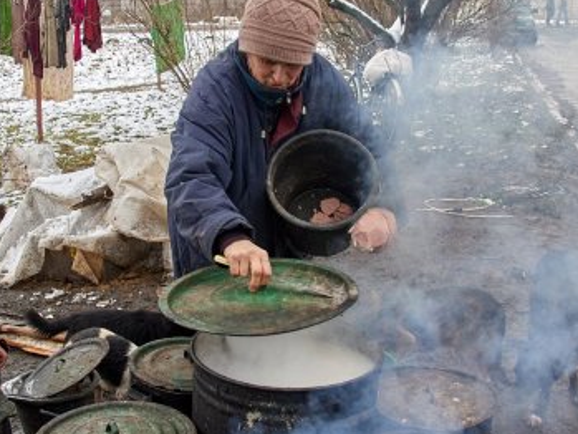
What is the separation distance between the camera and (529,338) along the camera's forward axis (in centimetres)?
459

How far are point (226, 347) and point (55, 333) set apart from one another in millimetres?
2769

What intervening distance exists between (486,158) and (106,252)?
283 inches

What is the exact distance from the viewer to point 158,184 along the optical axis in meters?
6.63

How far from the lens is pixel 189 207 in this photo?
284 cm

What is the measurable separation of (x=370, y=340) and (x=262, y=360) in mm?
455

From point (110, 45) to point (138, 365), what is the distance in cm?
2384

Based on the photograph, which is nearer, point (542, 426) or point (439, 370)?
point (439, 370)

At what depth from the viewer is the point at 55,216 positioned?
7194 mm

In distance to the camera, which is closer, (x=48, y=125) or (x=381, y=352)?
(x=381, y=352)

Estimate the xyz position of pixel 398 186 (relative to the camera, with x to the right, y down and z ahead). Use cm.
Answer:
(50, -14, 338)

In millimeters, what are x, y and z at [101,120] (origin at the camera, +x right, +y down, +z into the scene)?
(-3822, -1970, 15093)

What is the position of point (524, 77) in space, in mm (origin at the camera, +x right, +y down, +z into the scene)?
(6912, -4098, 22214)

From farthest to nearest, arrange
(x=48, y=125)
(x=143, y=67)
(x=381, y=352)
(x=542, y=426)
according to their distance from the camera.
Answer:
(x=143, y=67), (x=48, y=125), (x=542, y=426), (x=381, y=352)

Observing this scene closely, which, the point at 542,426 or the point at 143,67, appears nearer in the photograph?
the point at 542,426

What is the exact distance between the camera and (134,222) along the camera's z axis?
6.55m

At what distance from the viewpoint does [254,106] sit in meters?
3.24

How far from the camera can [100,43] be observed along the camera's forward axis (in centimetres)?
1210

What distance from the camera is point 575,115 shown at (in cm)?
1535

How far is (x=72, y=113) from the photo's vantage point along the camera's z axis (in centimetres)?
1595

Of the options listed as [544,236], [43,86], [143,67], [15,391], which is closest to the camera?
[15,391]

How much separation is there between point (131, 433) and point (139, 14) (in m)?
11.6

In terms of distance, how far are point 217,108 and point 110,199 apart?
4068 millimetres
